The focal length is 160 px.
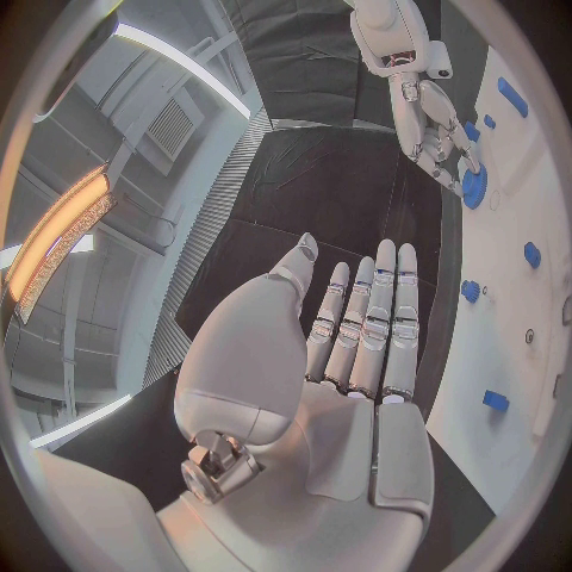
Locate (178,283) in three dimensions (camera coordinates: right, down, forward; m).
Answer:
(-1.012, -0.037, 1.281)

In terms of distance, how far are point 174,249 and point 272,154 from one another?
1208mm

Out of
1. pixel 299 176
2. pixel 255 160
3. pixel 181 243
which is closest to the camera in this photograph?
pixel 299 176

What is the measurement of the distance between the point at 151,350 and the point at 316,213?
179.4 centimetres

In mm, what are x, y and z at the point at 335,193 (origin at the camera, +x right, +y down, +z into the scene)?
(266, -428, 832)

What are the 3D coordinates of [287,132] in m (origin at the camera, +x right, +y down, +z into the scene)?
(-0.005, -1.023, 1.098)

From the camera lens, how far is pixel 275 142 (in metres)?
1.115

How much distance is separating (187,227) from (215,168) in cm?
60.5

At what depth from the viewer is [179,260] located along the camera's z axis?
1349 millimetres

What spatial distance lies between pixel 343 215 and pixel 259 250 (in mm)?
505

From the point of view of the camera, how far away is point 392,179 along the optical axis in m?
0.719

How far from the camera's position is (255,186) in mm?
1079

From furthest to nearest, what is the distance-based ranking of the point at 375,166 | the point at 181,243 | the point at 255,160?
1. the point at 181,243
2. the point at 255,160
3. the point at 375,166

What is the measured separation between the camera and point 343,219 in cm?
78.6

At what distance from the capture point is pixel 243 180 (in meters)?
1.151

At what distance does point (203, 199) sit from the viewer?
56.67 inches

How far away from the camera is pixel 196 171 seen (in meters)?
1.549

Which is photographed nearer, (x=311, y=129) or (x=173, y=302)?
(x=311, y=129)

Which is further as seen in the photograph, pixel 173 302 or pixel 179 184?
pixel 179 184

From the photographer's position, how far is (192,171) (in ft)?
5.128

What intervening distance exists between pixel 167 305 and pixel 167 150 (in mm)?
1516

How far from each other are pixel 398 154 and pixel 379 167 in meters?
0.178

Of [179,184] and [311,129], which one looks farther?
[179,184]
